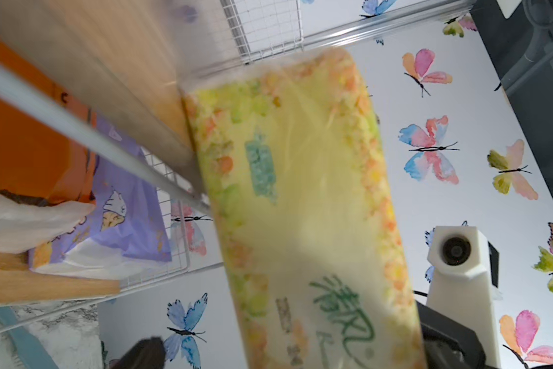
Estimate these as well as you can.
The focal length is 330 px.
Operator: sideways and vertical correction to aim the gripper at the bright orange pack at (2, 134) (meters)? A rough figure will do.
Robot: Left: 0.13 m, up: 0.03 m
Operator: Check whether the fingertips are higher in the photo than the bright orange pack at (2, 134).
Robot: No
